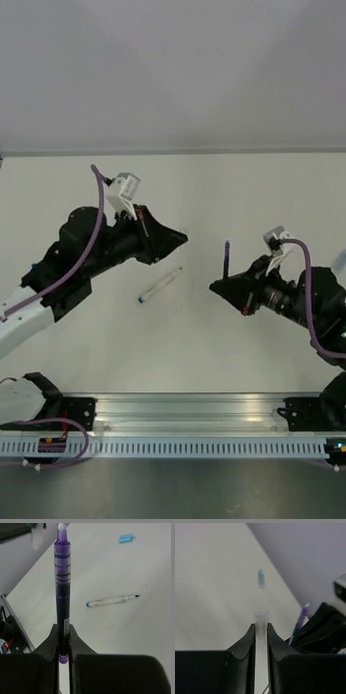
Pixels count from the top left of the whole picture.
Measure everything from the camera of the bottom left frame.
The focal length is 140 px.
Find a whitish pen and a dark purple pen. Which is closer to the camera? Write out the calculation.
Whitish pen: at (113, 600), depth ≈ 37.2 cm
Dark purple pen: at (62, 591), depth ≈ 8.8 cm
Compare the depths: 8.8 < 37.2
Answer: dark purple pen
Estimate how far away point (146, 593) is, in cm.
34.0
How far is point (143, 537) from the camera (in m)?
0.42
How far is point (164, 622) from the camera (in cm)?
29.1
